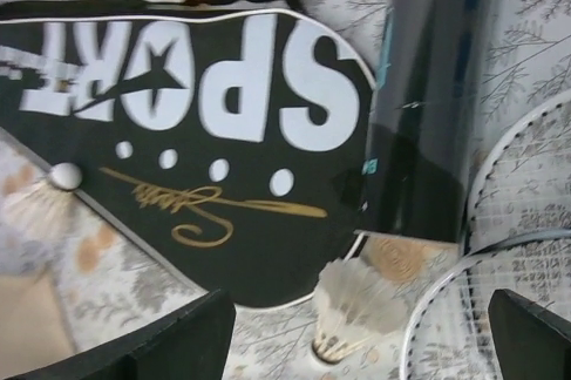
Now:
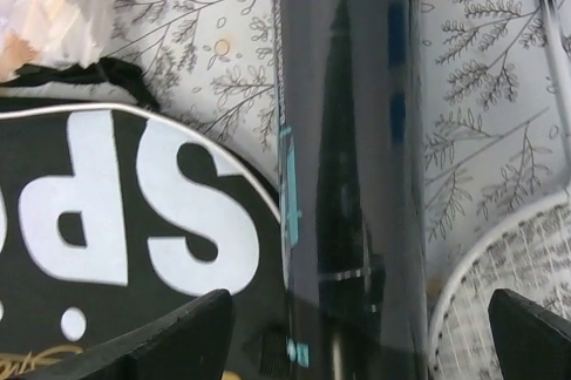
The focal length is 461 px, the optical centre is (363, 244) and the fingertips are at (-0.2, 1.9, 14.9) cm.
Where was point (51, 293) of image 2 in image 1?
[208, 147]
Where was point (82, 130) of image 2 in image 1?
[254, 28]
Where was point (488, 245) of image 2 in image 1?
[529, 121]
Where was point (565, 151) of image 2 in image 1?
out of view
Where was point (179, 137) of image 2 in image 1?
[317, 32]
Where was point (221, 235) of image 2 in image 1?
[332, 104]
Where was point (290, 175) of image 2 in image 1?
[386, 40]
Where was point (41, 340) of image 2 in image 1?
[195, 181]
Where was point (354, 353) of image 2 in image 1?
[406, 160]
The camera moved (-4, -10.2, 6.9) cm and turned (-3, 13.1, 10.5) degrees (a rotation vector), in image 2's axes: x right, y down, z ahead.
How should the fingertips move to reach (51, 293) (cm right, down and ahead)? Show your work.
In image 1: (208, 147)
Lens distortion: small
Corrected for the turn = (208, 147) rotated by (3, -13.1, -10.5) degrees = (56, 153)
Shift in y = 153 - 293 = -140 px
Pixels from centre = 153 - 244 = -91 px
Depth = (focal length · move down - pixels from centre · move ahead) / shift = (461 · (-10.2) - (-91) · 6.9) / (-140) = (-4702.2 - (-627.9)) / (-140) = -4074.3 / (-140) = 29.1 cm
Right of the camera ≈ -20.0 cm
Down from the camera ≈ 3.2 cm
Offset = (right, down, depth) - fingertips = (-20.0, 3.2, 29.1) - (-0.2, 1.9, 14.9) = (-19.8, 1.3, 14.2) cm
Between the fingers? no
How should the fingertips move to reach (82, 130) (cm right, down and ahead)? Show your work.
In image 1: (254, 28)
Lens distortion: small
Corrected for the turn = (254, 28) rotated by (3, -13.1, -10.5) degrees = (83, 12)
Shift in y = 12 - 130 = -118 px
Pixels from centre = 12 - 244 = -232 px
Depth = (focal length · move down - pixels from centre · move ahead) / shift = (461 · (-10.2) - (-232) · 6.9) / (-118) = (-4702.2 - (-1600.8)) / (-118) = -3101.4 / (-118) = 26.3 cm
Right of the camera ≈ -16.2 cm
Down from the camera ≈ -6.6 cm
Offset = (right, down, depth) - fingertips = (-16.2, -6.6, 26.3) - (-0.2, 1.9, 14.9) = (-16.0, -8.5, 11.4) cm
Between the fingers? no
